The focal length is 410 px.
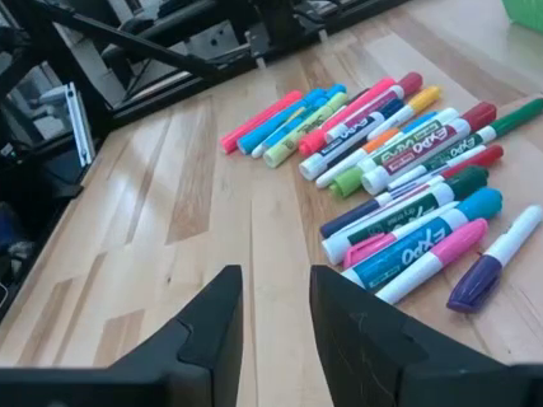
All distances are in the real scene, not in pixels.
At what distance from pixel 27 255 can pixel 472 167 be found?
48.2 centimetres

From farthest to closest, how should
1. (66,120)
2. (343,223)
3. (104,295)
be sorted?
(66,120) → (104,295) → (343,223)

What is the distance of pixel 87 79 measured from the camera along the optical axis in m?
0.69

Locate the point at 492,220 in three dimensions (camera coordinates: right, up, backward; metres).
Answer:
(0.139, -0.011, -0.272)

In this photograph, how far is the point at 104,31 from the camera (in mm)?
641

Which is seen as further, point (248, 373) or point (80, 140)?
point (80, 140)

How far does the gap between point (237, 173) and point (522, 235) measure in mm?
269

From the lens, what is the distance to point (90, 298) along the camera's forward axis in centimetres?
36.7

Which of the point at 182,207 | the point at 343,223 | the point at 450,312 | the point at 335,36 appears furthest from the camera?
the point at 335,36

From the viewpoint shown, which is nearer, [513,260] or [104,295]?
[513,260]

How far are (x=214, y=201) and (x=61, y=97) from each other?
442 mm

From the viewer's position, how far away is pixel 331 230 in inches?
12.04

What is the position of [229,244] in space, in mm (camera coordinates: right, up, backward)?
(-37, -35, -353)

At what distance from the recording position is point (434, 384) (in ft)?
0.17

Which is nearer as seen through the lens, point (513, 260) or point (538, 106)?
point (513, 260)

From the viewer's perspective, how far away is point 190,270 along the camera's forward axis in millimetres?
345

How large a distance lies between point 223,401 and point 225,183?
374 mm

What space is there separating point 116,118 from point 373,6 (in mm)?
474

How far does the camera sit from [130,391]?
3.5 centimetres

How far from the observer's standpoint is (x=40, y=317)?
1.219ft

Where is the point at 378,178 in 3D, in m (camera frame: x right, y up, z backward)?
(0.081, 0.019, -0.327)

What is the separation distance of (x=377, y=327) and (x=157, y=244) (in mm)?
347

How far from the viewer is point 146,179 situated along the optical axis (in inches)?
20.42
